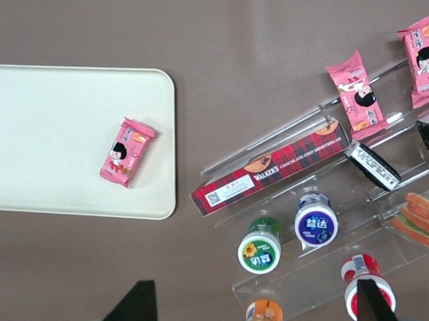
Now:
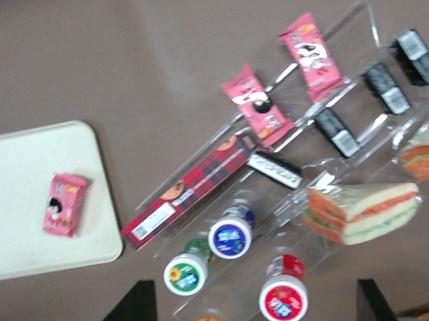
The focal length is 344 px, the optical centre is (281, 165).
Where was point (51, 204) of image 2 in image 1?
[115, 149]
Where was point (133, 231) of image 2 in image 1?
[206, 196]
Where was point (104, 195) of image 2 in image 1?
[168, 151]
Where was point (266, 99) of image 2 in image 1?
[369, 92]
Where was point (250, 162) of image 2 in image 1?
[352, 154]
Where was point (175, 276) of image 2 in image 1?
[250, 252]
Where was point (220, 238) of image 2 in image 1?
[308, 224]
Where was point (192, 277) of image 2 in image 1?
[266, 257]
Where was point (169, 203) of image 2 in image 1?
[250, 176]
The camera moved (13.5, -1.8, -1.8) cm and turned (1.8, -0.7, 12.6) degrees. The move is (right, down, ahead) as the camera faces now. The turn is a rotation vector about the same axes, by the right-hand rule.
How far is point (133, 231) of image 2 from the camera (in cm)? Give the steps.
In image 1: (206, 196)
Lens distortion: small
With the camera's turn undone = (206, 196) rotated by (-1.8, 0.7, -12.6) degrees = (220, 222)
Parallax in x = 220 - 133 = 87 px
Pixels from centre = 220 - 281 = -61 px
Depth = (focal length * move right - pixels from centre * move ahead) / parallax = (344 * 13.5 - (-61) * (-1.8)) / 87 = (4644 - 109.8) / 87 = 4534.2 / 87 = 52.1 cm
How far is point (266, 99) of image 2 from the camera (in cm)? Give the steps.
In image 1: (369, 92)
Lens distortion: small
With the camera's turn undone = (369, 92) rotated by (-1.8, 0.7, -12.6) degrees = (356, 85)
Parallax in x = 356 - 266 = 90 px
Pixels from centre = 356 - 281 = 75 px
Depth = (focal length * move right - pixels from centre * move ahead) / parallax = (344 * 13.5 - 75 * (-1.8)) / 90 = (4644 - (-135)) / 90 = 4779 / 90 = 53.1 cm
